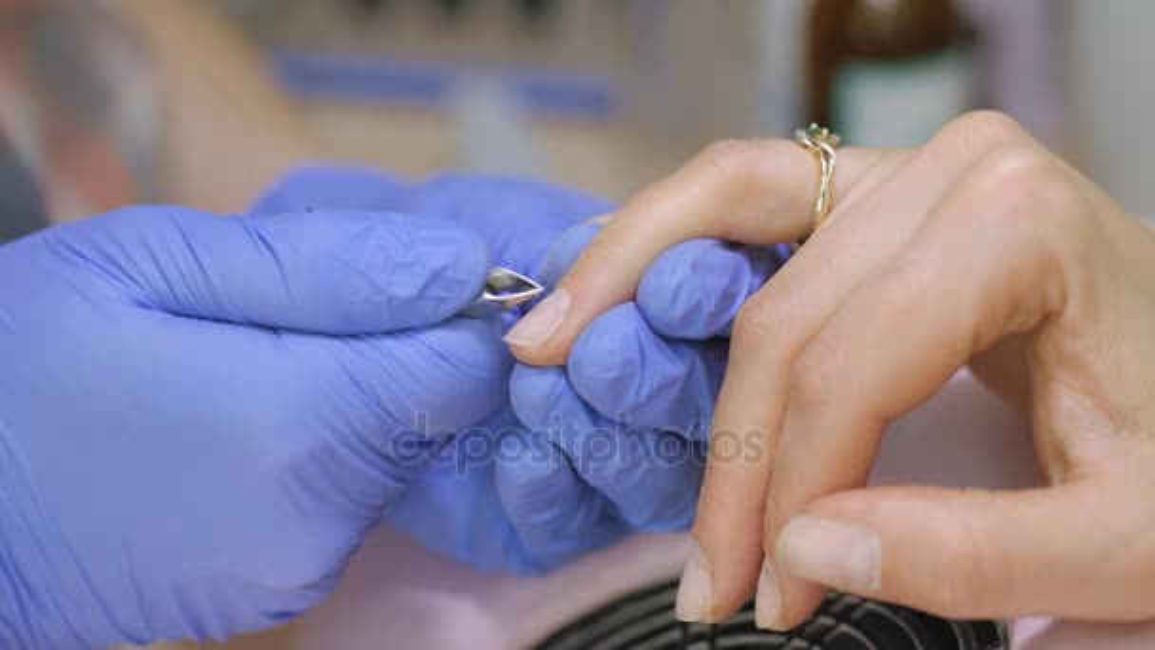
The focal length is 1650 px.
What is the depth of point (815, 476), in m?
0.281
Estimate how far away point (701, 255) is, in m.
0.297
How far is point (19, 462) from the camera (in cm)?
28.7
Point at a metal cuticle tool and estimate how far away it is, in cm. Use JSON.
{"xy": [502, 293], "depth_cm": 30.9}
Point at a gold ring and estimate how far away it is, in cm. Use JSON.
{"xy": [827, 162], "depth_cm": 31.3}
